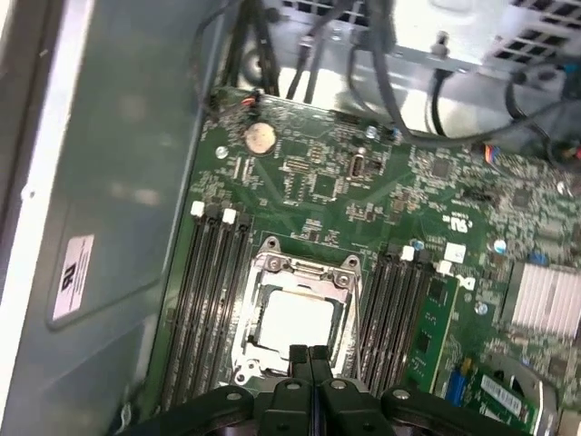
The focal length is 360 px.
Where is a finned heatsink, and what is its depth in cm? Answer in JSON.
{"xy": [545, 295], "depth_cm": 23.3}
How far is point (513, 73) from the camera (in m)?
0.25
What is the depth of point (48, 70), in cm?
9.2
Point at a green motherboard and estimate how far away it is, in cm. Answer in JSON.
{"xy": [317, 181], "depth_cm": 24.1}
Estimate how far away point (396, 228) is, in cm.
24.2
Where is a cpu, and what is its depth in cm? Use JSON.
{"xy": [295, 319], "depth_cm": 23.4}
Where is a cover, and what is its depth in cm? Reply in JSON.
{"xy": [304, 267], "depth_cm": 23.6}
